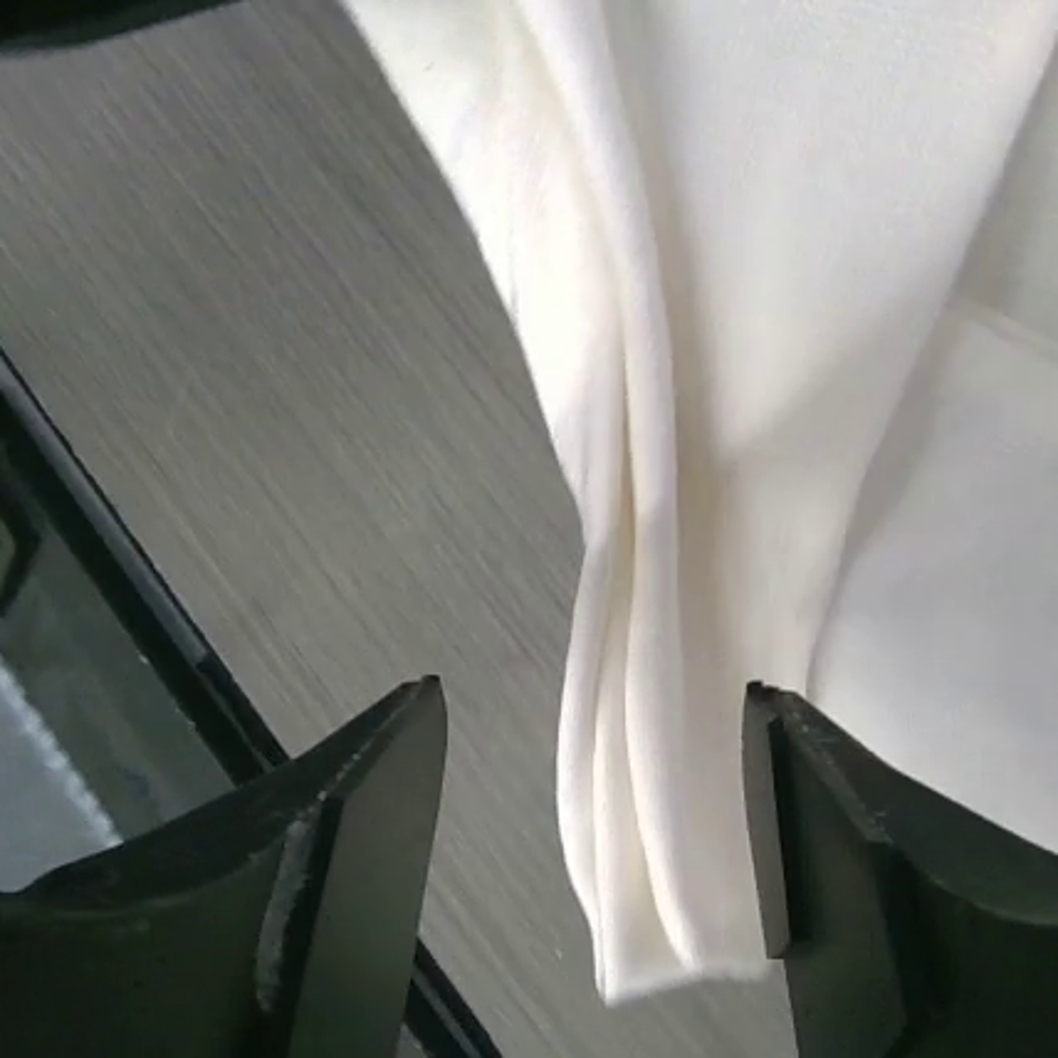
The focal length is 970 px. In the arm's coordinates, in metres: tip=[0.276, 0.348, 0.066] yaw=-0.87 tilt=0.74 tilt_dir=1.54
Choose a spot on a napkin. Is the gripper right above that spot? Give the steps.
Napkin: at (807, 273)
Where the gripper would land: (755, 593)
Error right in the image ~ 0.006 m
Error up in the image ~ 0.060 m
Image right, in the arm's axes = (cos(yaw), sin(yaw)) = (cos(-0.87), sin(-0.87)) = (0.645, -0.764)
Image up, in the arm's axes = (-sin(yaw), cos(yaw)) = (0.764, 0.645)
Move = error right * image right + error up * image up = 0.006 * (0.645, -0.764) + 0.060 * (0.764, 0.645) = (0.050, 0.034) m
New position = tip + move = (0.276, 0.348) + (0.050, 0.034) = (0.326, 0.382) m
Distance to move = sqrt(0.050**2 + 0.034**2) = 0.060 m
Lined up (within 0.02 m)? 0.060 >= 0.02, so no
